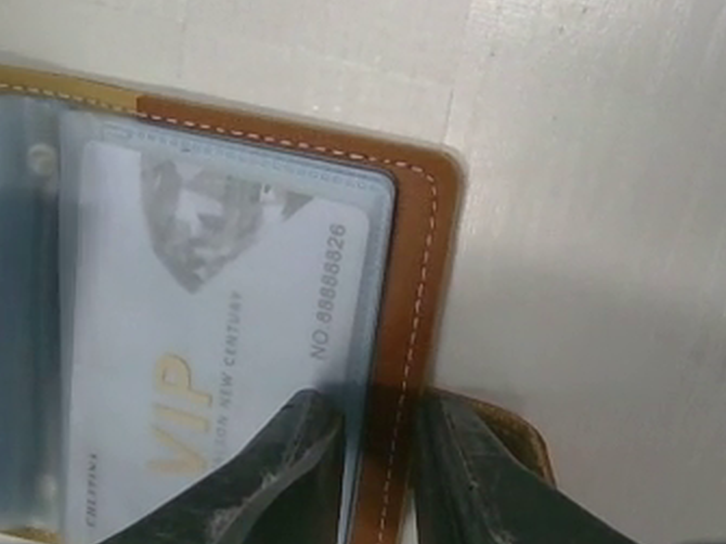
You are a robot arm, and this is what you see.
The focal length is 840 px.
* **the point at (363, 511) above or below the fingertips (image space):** Below.
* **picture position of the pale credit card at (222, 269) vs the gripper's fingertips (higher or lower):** Higher.
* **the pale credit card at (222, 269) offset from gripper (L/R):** Left by 3 cm.
